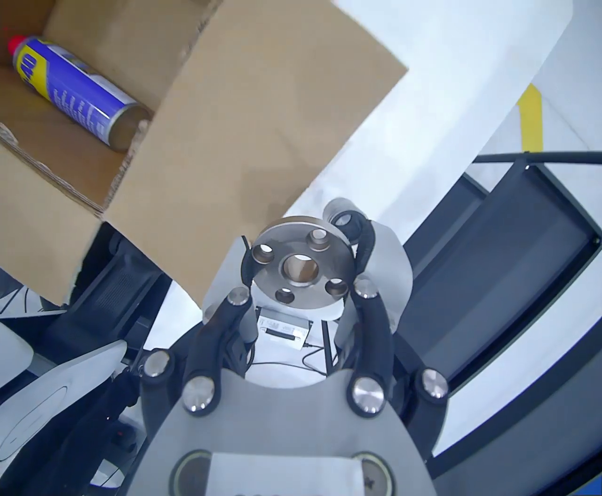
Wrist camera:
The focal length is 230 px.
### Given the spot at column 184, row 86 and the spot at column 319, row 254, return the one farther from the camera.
spot at column 184, row 86

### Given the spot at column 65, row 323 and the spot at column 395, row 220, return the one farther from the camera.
spot at column 65, row 323

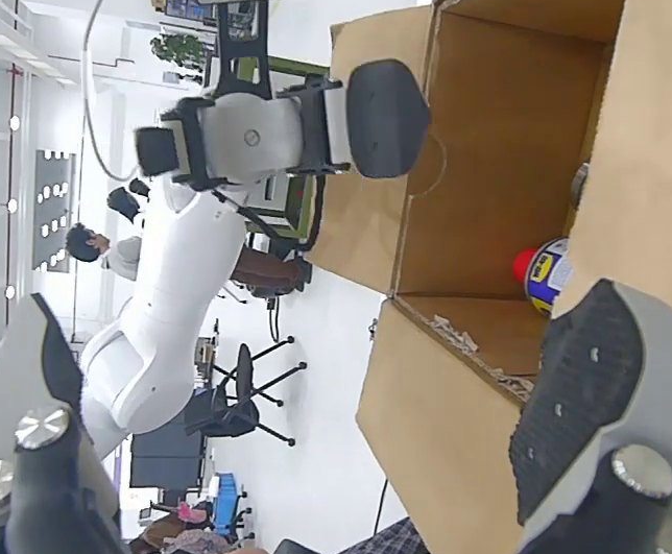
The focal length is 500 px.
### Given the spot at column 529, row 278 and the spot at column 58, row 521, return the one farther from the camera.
spot at column 529, row 278

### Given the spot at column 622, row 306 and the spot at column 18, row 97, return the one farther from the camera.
spot at column 18, row 97

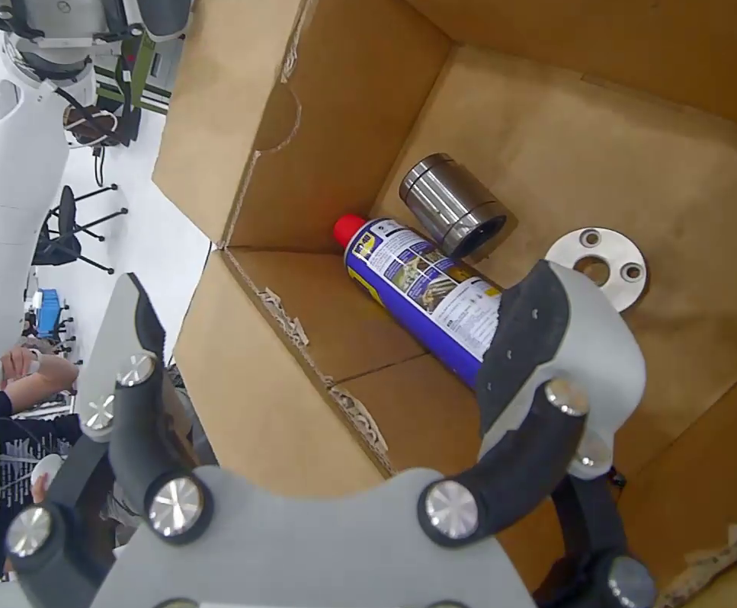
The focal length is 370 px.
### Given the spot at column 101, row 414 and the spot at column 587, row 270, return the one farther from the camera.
spot at column 587, row 270

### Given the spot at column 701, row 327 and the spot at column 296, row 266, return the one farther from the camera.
spot at column 296, row 266

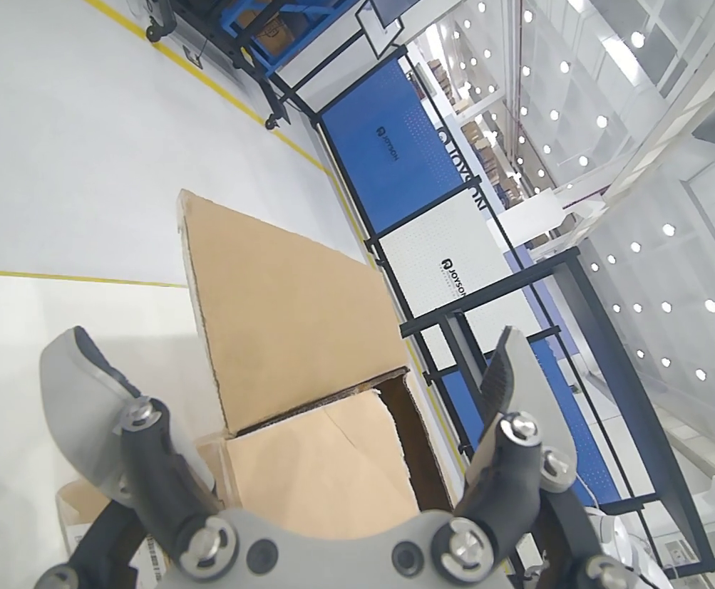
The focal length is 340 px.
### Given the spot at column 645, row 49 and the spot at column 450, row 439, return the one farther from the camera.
spot at column 645, row 49

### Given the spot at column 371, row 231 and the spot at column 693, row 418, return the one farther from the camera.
spot at column 693, row 418

